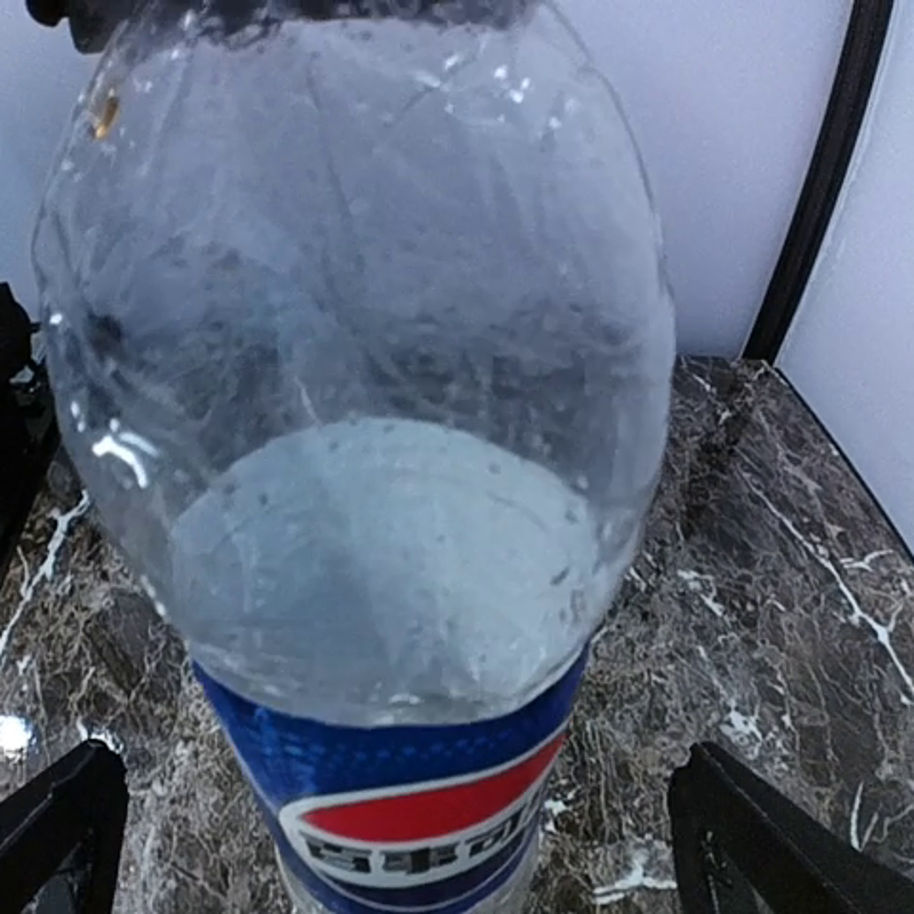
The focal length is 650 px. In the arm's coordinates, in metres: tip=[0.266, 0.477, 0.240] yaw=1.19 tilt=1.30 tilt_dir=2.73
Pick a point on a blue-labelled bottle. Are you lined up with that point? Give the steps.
Blue-labelled bottle: at (360, 332)
Going straight down, the gripper lands at: (401, 789)
Offset right in the image ≈ -0.009 m
Offset up in the image ≈ 0.005 m
Image right, in the arm's axes = (cos(yaw), sin(yaw)) = (cos(1.19), sin(1.19)) = (0.372, 0.928)
Image up, in the arm's axes = (-sin(yaw), cos(yaw)) = (-0.928, 0.372)
Move = offset right × image right + offset up × image up = -0.009 × (0.372, 0.928) + 0.005 × (-0.928, 0.372) = (-0.008, -0.006) m
Target = tip + move = (0.266, 0.477) + (-0.008, -0.006) = (0.258, 0.471) m
Distance to move = √((-0.008)² + (-0.006)²) = 0.010 m
Lined up (within 0.02 m)? 0.010 < 0.02, so yes
